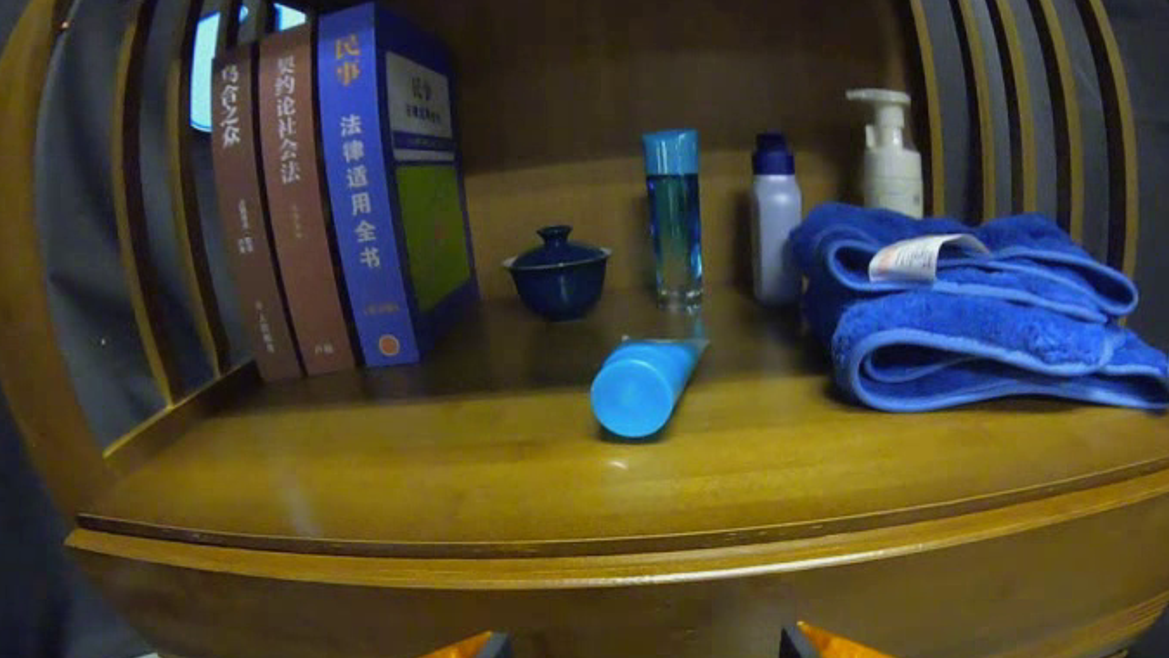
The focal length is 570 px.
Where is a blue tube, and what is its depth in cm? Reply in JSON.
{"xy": [643, 385], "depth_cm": 19.5}
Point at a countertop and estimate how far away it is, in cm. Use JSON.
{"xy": [490, 470], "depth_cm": 19.1}
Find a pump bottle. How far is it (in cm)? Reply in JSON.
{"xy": [889, 158], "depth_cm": 33.2}
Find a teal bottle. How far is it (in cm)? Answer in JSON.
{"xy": [672, 215], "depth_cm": 35.1}
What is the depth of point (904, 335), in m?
0.185
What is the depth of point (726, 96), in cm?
39.4
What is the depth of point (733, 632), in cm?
14.4
